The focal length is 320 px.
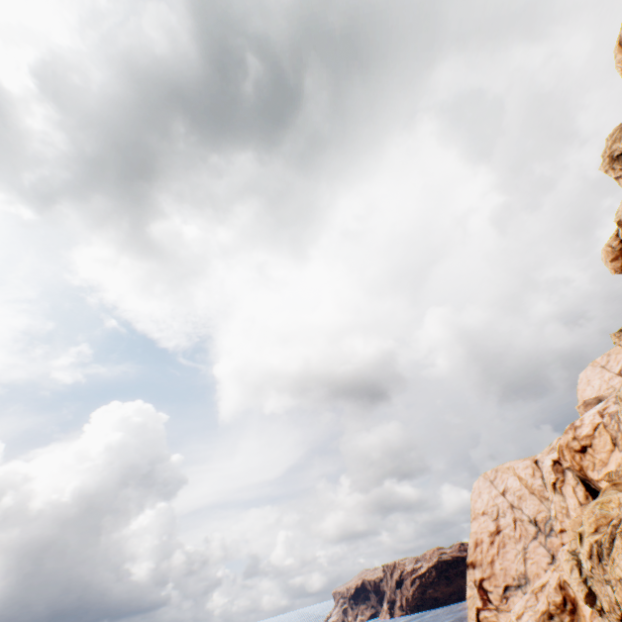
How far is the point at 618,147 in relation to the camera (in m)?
19.5

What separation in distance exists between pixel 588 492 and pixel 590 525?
20.9 metres

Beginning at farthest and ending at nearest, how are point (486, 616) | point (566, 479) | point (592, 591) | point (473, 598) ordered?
point (473, 598) → point (486, 616) → point (566, 479) → point (592, 591)

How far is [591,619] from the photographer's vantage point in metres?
40.3

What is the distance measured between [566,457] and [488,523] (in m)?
36.2

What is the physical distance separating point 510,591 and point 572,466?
36165 millimetres

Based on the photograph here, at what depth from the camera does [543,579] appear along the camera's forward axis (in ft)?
170

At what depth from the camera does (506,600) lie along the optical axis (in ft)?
217

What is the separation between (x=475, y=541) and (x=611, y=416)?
1946 inches

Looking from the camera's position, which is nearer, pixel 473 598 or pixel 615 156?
pixel 615 156

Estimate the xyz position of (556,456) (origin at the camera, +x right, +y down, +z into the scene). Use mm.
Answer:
(47578, 28130, 61185)

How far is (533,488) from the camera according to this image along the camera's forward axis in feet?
232

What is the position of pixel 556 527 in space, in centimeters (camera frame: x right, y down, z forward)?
(4363, 3847, 5611)

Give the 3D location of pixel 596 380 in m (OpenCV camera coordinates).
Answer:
(64.50, 15.76, 71.14)

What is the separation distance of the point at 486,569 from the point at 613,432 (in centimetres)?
4763

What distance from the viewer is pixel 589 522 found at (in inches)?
1435

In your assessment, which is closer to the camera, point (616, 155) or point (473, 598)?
point (616, 155)

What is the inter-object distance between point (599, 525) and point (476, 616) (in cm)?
4652

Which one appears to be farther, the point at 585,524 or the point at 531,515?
the point at 531,515

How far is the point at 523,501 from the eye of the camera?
72.6 metres

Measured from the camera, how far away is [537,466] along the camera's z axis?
71385mm

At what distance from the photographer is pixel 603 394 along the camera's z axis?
67.2 meters

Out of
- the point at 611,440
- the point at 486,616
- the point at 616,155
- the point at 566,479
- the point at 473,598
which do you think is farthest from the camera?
the point at 473,598
